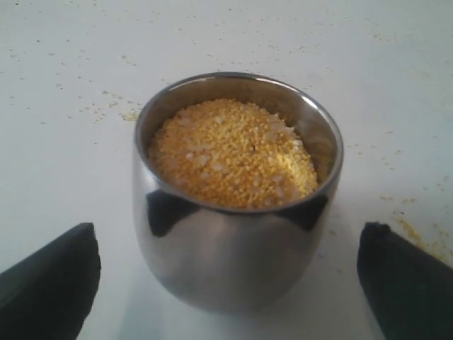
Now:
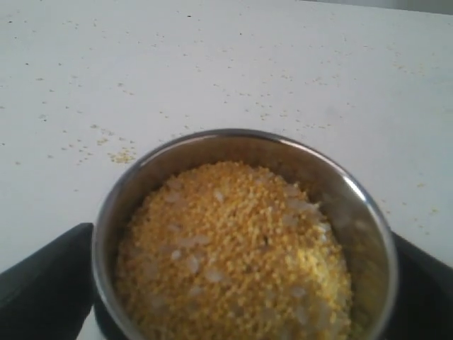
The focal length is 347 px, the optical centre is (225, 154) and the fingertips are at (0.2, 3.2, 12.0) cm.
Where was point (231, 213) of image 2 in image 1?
[227, 130]
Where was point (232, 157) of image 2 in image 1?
[227, 96]
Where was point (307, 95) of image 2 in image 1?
[291, 62]
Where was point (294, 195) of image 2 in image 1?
[274, 121]
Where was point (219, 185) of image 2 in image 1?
[218, 114]
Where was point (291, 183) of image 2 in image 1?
[272, 113]
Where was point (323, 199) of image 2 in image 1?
[297, 125]
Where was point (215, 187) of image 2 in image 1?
[215, 115]
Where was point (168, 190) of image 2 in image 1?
[179, 117]
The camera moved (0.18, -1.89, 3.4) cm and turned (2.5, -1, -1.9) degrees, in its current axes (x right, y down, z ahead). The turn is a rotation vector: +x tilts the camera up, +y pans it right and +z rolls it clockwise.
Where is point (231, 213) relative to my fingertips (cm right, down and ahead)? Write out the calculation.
In image 1: (227, 130)
Lens distortion: small
Without the rotation = (227, 130) rotated by (-2.5, 1, 1.9) degrees = (234, 145)
Disparity in y = 145 - 213 = -68 px
Pixels from centre = 145 - 154 = -9 px
Depth = (focal length * move down - pixels from centre * move ahead) / disparity = (347 * (-1.89) - (-9) * 3.4) / (-68) = (-655.83 - (-30.6)) / (-68) = -625.23 / (-68) = 9.2 cm
Right of the camera = (x - centre x) * depth / focal length = (231 - 225) * 9.2 / 347 = 0.2 cm
Down from the camera = (y - centre y) * depth / focal length = (213 - 154) * 9.2 / 347 = 1.6 cm
Offset = (right, down, depth) - fingertips = (0.2, 1.6, 9.2) - (0.2, 3.2, 12.0) = (0.0, -1.6, -2.8) cm
Between the fingers? no
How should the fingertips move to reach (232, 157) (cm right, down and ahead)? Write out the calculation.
In image 1: (227, 96)
Lens distortion: small
Without the rotation = (227, 96) rotated by (-2.5, 1, 1.9) degrees = (235, 112)
Disparity in y = 112 - 157 = -45 px
Pixels from centre = 112 - 154 = -42 px
Depth = (focal length * move down - pixels from centre * move ahead) / disparity = (347 * (-1.89) - (-42) * 3.4) / (-45) = (-655.83 - (-142.8)) / (-45) = -513.03 / (-45) = 11.4 cm
Right of the camera = (x - centre x) * depth / focal length = (232 - 225) * 11.4 / 347 = 0.2 cm
Down from the camera = (y - centre y) * depth / focal length = (157 - 154) * 11.4 / 347 = 0.1 cm
Offset = (right, down, depth) - fingertips = (0.2, 0.1, 11.4) - (0.2, 3.2, 12.0) = (0.0, -3.1, -0.6) cm
Between the fingers? no
